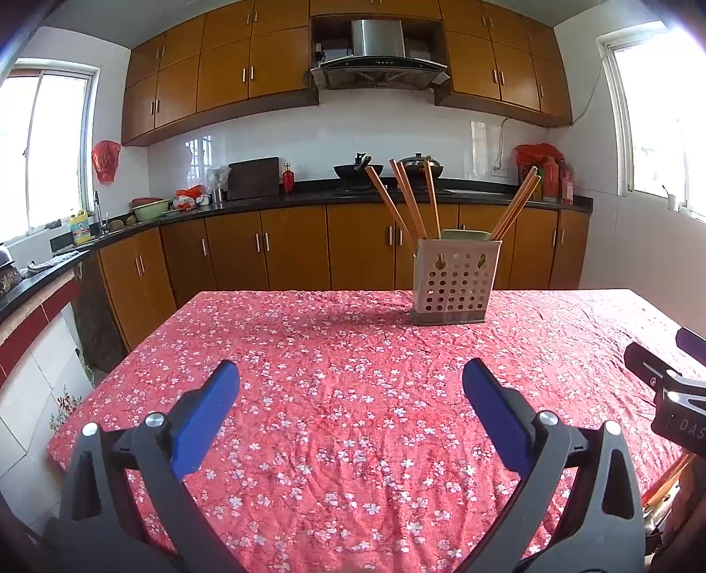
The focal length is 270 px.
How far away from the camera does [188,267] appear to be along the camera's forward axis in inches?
61.28

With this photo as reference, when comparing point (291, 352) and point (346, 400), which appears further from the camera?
point (291, 352)

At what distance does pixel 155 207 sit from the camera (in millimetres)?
1641

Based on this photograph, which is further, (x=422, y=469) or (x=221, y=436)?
(x=221, y=436)

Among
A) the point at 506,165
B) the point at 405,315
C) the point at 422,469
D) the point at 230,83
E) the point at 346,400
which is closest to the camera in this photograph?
the point at 422,469

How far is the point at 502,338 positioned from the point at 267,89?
1804 mm

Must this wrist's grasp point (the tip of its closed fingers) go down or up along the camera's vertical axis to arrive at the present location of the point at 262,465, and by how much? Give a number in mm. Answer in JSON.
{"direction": "down", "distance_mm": 126}

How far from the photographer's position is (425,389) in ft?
0.950

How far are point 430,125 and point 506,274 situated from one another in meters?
1.225

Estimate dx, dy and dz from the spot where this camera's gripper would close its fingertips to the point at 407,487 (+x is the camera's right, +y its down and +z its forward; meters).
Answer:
(0.047, 0.131, 0.046)

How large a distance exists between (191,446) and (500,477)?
24.0cm

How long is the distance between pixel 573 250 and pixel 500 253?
2.289 ft

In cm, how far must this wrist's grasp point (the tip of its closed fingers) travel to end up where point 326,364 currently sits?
22.4

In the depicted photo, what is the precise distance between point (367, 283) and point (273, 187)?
100.4cm

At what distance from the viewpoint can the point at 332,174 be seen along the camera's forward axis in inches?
73.81

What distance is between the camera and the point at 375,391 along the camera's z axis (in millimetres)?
294

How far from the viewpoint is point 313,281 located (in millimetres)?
1596

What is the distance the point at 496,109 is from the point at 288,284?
1.986 metres

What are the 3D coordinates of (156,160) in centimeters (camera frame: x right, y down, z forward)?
(-176.8, -114.9, 177.6)

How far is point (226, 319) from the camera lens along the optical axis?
0.452 meters

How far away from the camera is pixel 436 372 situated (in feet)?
1.036

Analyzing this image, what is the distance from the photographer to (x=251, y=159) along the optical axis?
1.826m

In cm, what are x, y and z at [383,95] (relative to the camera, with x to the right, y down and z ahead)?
(23.6, -143.2, 164.7)

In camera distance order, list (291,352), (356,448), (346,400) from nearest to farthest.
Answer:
(356,448)
(346,400)
(291,352)

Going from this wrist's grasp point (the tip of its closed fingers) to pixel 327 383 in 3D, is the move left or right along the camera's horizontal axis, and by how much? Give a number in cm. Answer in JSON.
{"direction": "left", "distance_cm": 2.9}

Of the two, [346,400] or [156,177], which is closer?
[346,400]

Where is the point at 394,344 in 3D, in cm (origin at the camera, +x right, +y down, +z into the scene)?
(6.1, 8.2, 38.0)
